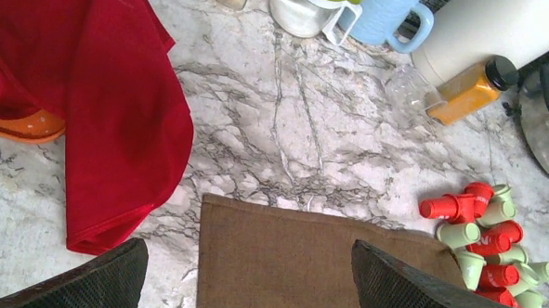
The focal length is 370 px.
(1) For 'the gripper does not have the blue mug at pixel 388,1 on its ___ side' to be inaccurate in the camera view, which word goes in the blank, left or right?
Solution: right
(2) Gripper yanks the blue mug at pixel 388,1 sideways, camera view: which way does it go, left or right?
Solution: left
